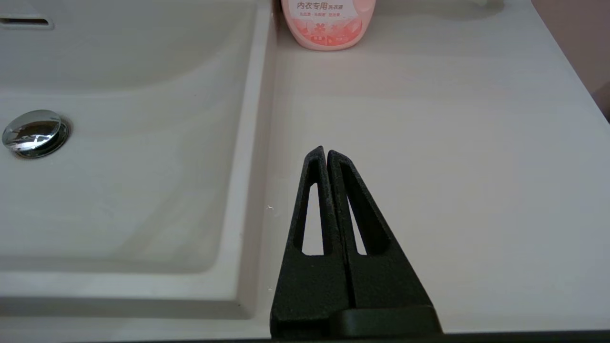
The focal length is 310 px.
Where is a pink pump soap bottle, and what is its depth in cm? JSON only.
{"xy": [329, 24], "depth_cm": 35.4}
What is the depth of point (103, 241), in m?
0.317
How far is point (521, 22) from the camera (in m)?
0.417
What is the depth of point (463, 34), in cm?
40.5
